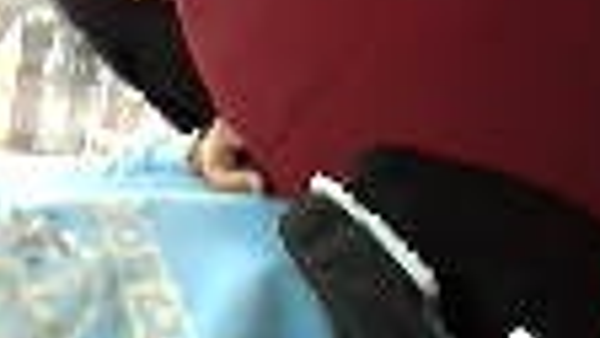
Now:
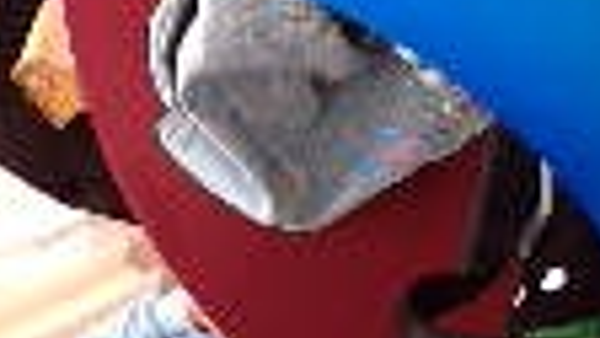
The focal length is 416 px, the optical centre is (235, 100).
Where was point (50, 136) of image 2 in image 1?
[126, 8]
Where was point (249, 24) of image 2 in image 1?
out of view
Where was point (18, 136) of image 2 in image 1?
out of view
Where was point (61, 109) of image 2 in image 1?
out of view
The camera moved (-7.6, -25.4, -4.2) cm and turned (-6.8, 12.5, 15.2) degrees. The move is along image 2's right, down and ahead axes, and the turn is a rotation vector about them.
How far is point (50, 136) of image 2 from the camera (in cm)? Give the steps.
Same point in image 1: (126, 8)
Lens distortion: too large to triangulate
Depth ≈ 71.3 cm
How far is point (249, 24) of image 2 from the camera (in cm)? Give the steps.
Same point in image 1: out of view, so can't triangulate
Depth ≈ 19.9 cm
